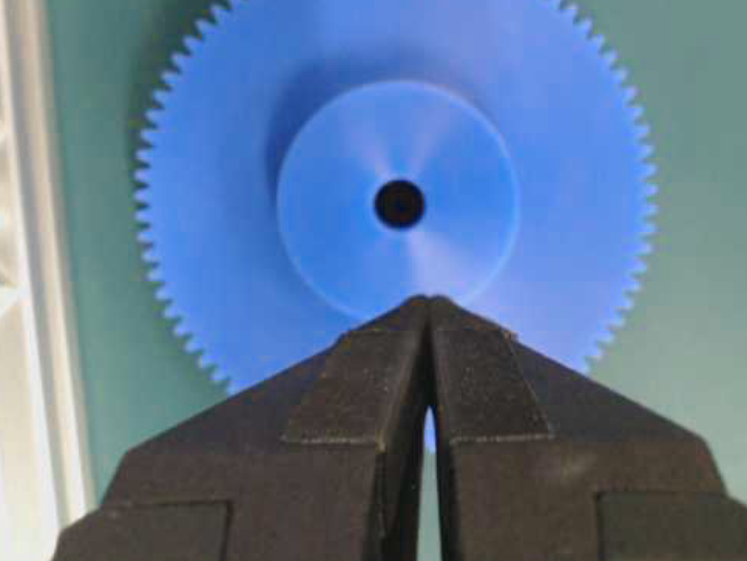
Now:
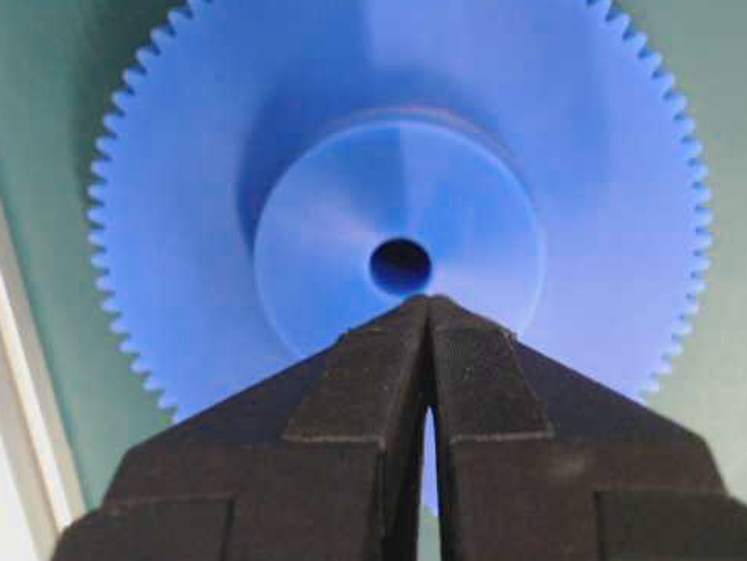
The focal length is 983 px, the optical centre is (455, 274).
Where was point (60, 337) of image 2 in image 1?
[94, 290]
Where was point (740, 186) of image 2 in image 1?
[680, 169]
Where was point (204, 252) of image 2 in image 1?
[232, 200]
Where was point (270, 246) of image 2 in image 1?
[291, 186]
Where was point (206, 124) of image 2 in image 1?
[242, 89]
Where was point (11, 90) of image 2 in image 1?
[78, 69]
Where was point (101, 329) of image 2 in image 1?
[131, 283]
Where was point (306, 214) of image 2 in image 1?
[322, 159]
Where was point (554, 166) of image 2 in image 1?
[527, 133]
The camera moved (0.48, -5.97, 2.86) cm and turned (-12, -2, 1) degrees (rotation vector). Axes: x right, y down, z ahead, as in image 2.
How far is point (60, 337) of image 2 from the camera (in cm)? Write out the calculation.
In image 1: (94, 290)
Lens distortion: small
Without the rotation = (94, 290) rotated by (12, 2, -1) degrees = (125, 89)
Disparity in y = 89 - 337 = -248 px
Pixels from centre = 89 - 274 = -185 px
Depth = (focal length * move down - pixels from centre * move ahead) / disparity = (983 * (-5.97) - (-185) * 2.86) / (-248) = (-5868.51 - (-529.1)) / (-248) = -5339.41 / (-248) = 21.5 cm
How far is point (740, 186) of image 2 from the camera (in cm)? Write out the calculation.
In image 1: (680, 169)
Lens distortion: small
Without the rotation = (680, 169) rotated by (12, 2, -1) degrees = (724, -54)
Disparity in y = -54 - 186 = -240 px
Pixels from centre = -54 - 274 = -328 px
Depth = (focal length * move down - pixels from centre * move ahead) / disparity = (983 * (-5.97) - (-328) * 2.86) / (-240) = (-5868.51 - (-938.08)) / (-240) = -4930.43 / (-240) = 20.5 cm
